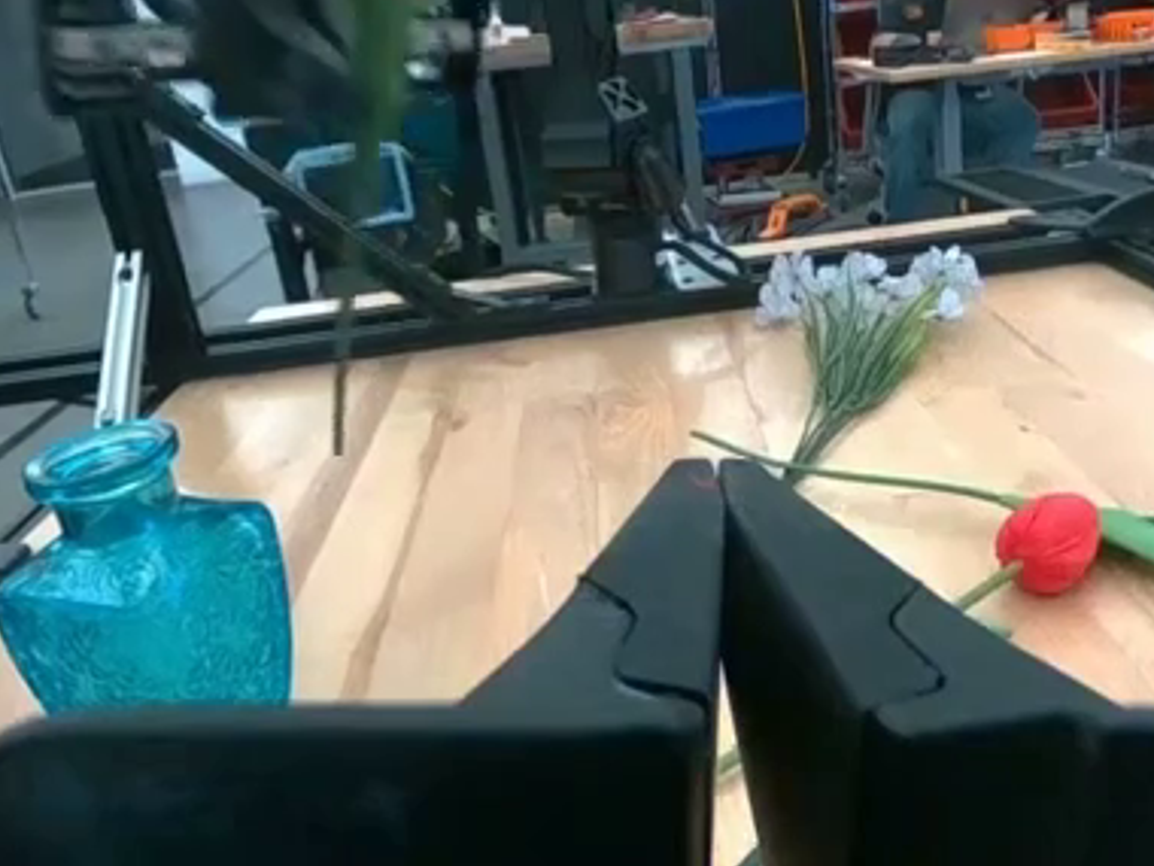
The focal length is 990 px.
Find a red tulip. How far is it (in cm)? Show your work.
Position in the image: (1052, 533)
Opposite edges: (1026, 506), (1080, 575)
Size in the image = sqrt((1080 - 1026)**2 + (575 - 506)**2) = 88 px
Physical size ~ 3.2 cm
Distance = focal length * physical size / size in the image = 990 * 3.2 / 88 = 36.0 cm
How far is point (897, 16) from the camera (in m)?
3.367
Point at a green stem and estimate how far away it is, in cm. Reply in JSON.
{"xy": [958, 490], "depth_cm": 46.2}
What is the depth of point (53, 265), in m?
3.897
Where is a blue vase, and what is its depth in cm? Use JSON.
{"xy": [141, 612], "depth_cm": 28.7}
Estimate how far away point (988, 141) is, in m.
3.289
